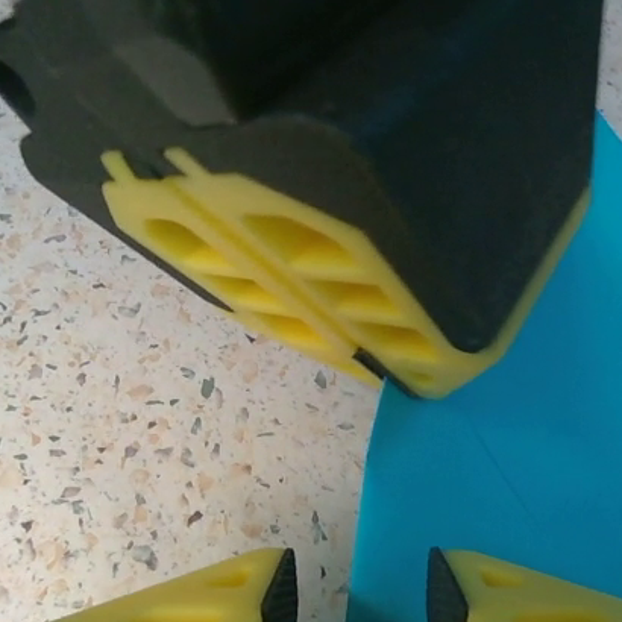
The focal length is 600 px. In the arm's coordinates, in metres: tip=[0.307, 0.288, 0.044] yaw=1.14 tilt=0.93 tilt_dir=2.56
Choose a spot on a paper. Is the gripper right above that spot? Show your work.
Paper: at (580, 413)
Where the gripper would land: (330, 595)
Error right in the picture ≈ 0.062 m
Error up in the picture ≈ 0.043 m
Picture right, in the arm's axes = (cos(yaw), sin(yaw)) = (cos(1.14), sin(1.14)) = (0.418, 0.909)
Picture up, in the arm's axes = (-sin(yaw), cos(yaw)) = (-0.909, 0.418)
Move = error right · picture right + error up · picture up = 0.062 · (0.418, 0.909) + 0.043 · (-0.909, 0.418) = (-0.013, 0.074) m
Goal = tip + move = (0.307, 0.288) + (-0.013, 0.074) = (0.294, 0.362) m
Length of the move = √((-0.013)² + 0.074²) = 0.075 m
Lined up (within 0.02 m)? 0.075 ≥ 0.02, so no
